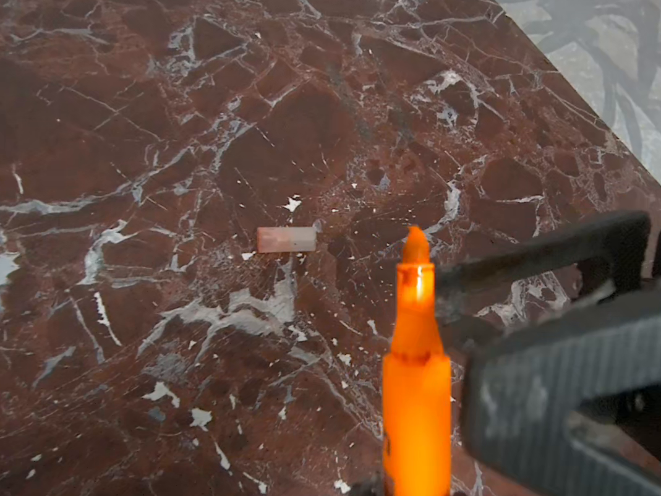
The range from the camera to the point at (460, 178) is 35.9 centimetres.
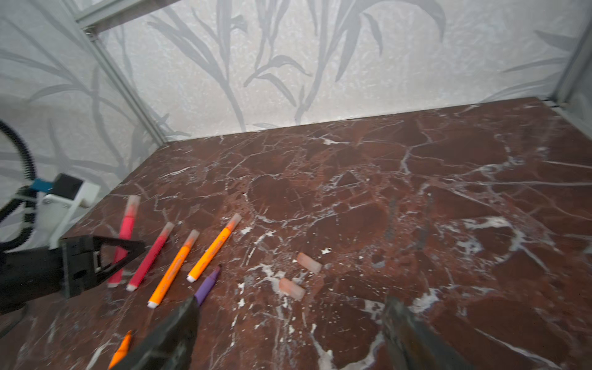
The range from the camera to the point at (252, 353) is 25.4 centimetres.
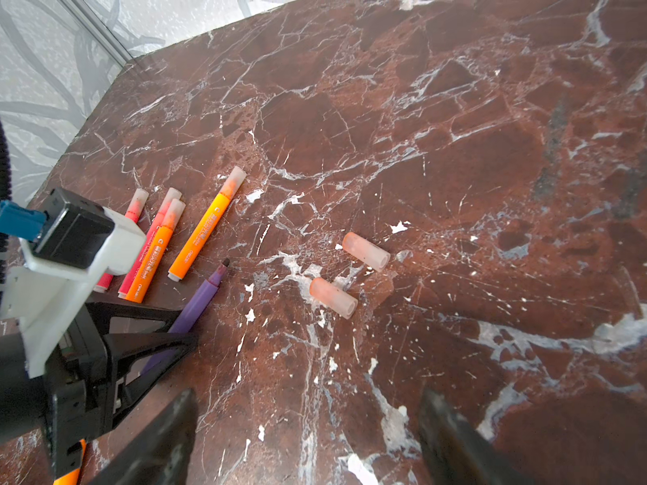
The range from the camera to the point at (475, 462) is 6.5 centimetres.
